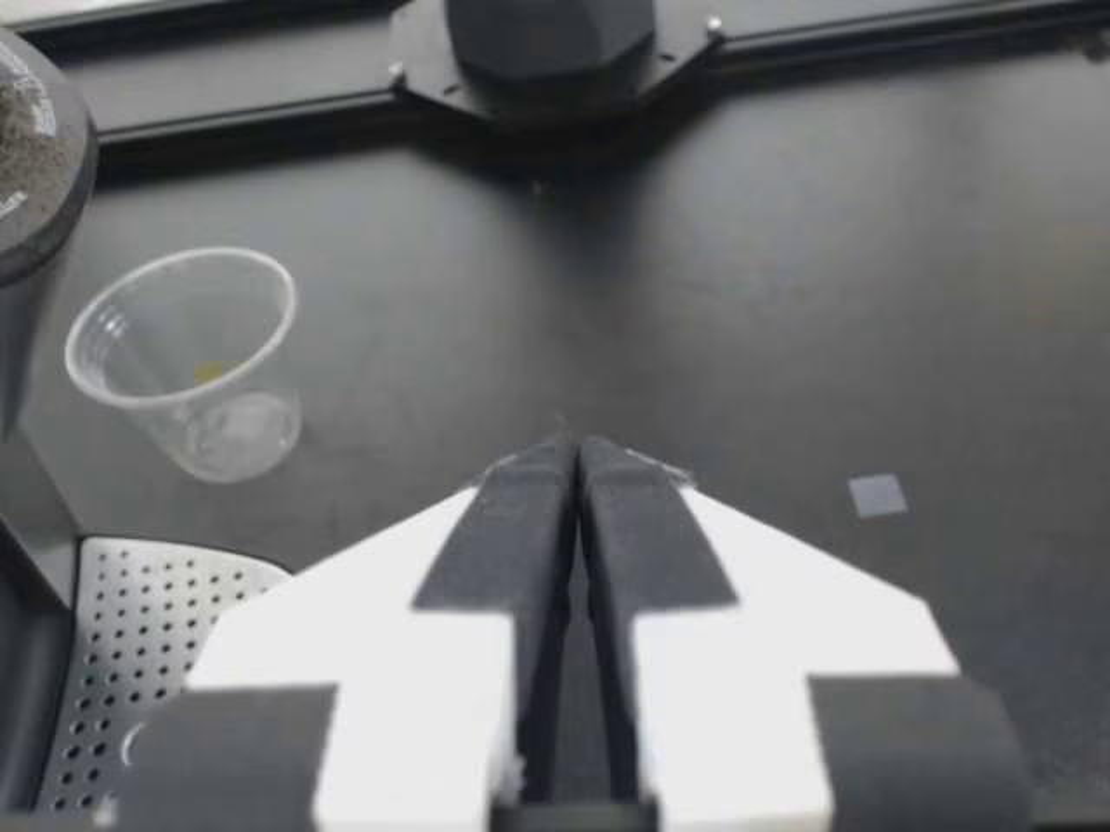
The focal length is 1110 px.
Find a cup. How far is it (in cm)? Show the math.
Pixel: (179, 345)
Edges: (179, 254), (185, 471)
Size in the image = √((185 − 179)² + (471 − 254)²) = 217 px
True size ≈ 9.2 cm
Distance = focal length × true size / size in the image = 1110 × 9.2 / 217 = 47.1 cm
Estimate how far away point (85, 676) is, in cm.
38.1
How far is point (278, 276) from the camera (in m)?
0.456
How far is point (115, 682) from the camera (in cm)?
38.0
